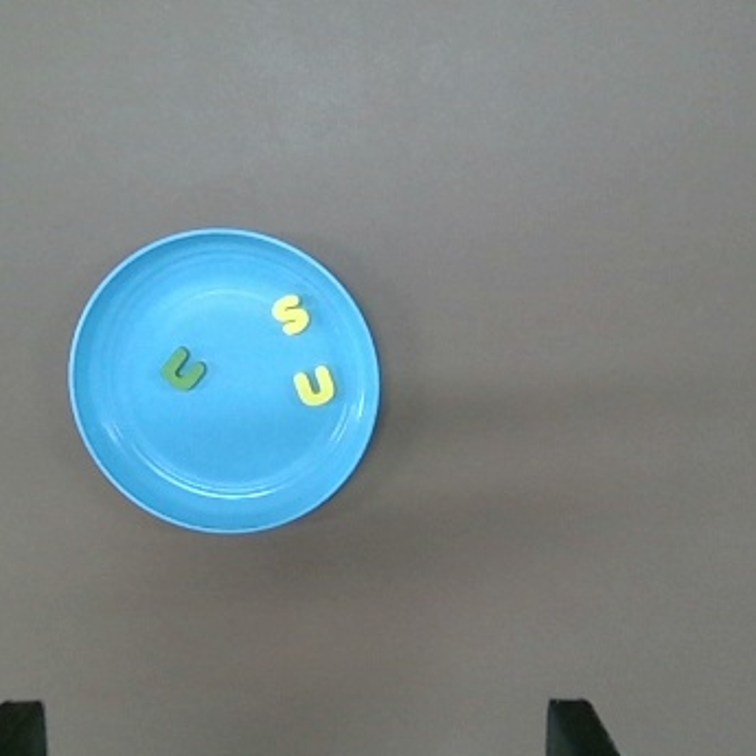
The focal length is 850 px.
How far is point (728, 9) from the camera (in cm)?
51.2
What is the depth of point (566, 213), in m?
0.54
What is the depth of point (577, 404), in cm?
56.4
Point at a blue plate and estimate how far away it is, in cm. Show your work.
Position in the image: (226, 393)
Endpoints: (71, 381), (378, 381)
Span in the image = 378 − 71 = 307 px
True span ≈ 19.6 cm
Distance from the camera = focal length × true span ÷ span in the image = 850 × 19.6 ÷ 307 = 54.3 cm
